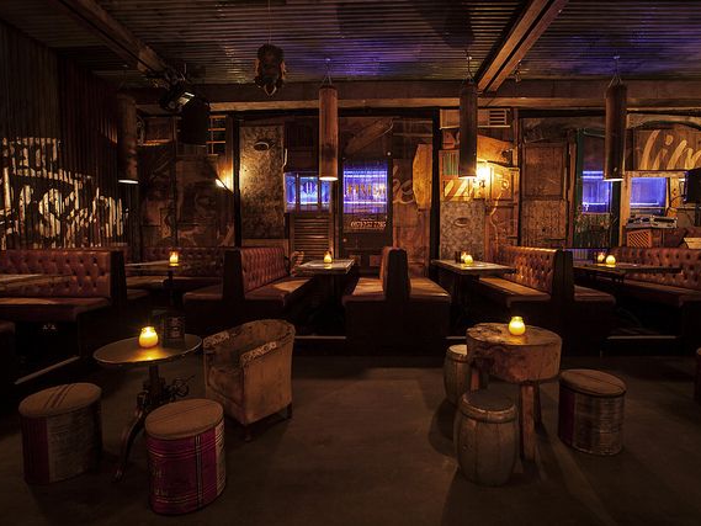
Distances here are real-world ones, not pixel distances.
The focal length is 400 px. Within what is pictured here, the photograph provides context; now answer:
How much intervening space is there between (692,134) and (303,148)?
23.5 ft

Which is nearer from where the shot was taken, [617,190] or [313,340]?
[313,340]

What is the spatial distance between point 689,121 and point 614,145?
3.28 meters

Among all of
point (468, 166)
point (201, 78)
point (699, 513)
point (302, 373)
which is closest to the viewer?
point (699, 513)

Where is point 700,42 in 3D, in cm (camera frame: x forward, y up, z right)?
(523, 301, 477)

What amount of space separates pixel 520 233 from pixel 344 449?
5946 millimetres

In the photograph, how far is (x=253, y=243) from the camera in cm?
751

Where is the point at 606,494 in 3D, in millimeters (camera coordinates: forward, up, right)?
(2066, -1238, 1371)

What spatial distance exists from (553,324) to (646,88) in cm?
492

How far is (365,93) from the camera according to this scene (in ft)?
22.0

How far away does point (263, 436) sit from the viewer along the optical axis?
2743 millimetres

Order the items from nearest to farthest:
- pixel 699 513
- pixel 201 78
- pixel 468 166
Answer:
1. pixel 699 513
2. pixel 468 166
3. pixel 201 78

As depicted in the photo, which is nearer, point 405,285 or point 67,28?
point 405,285

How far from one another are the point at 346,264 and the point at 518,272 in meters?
2.59

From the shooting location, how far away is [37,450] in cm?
223

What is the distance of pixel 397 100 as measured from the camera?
22.1 feet

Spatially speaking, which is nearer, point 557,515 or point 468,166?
point 557,515

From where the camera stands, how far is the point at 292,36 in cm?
532

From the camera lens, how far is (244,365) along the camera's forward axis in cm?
256

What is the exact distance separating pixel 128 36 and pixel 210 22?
1.11 m

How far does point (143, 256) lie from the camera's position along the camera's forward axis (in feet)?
25.4

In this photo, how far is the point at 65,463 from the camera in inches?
89.9

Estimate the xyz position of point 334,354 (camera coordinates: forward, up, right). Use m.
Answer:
(4.61, -1.06, -0.18)
